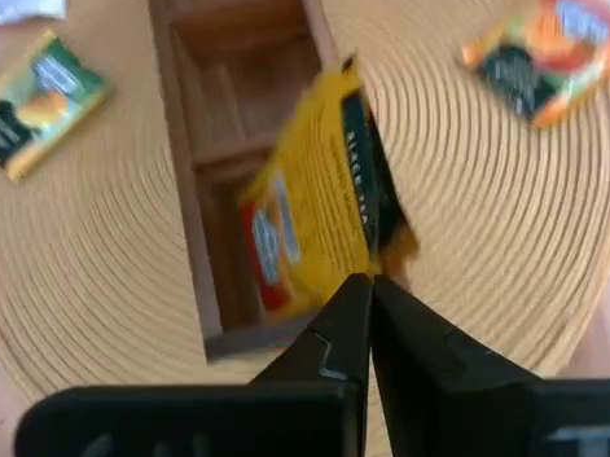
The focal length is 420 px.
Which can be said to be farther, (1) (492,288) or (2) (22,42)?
(2) (22,42)

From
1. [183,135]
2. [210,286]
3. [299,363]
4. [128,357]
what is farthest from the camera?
[128,357]

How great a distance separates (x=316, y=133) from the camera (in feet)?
0.46

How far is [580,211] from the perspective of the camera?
0.20 metres

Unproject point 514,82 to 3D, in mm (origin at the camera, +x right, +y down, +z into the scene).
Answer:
(111, -78, 215)

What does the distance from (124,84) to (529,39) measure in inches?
9.00

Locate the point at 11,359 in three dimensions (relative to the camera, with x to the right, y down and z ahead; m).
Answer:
(-0.145, 0.065, 0.218)

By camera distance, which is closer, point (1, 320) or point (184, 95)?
point (184, 95)

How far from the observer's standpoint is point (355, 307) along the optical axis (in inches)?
3.29

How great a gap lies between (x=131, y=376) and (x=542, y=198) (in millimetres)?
218

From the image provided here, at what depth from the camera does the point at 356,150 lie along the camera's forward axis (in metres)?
0.13

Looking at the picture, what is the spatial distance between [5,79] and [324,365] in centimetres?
28.6

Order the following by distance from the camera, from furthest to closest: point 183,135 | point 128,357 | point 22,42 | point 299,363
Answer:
point 22,42
point 128,357
point 183,135
point 299,363

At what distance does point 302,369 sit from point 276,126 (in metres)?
0.18

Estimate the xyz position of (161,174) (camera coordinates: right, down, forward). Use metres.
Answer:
(-0.077, -0.029, 0.233)

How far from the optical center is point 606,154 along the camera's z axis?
20.2 centimetres

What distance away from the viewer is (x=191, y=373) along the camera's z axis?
0.665 feet

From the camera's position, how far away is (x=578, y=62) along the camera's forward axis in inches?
8.19

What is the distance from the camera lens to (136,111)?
246 millimetres

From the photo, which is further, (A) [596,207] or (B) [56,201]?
(B) [56,201]

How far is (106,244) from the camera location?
227 millimetres

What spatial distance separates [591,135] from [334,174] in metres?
0.16

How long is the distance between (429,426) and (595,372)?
0.16 meters
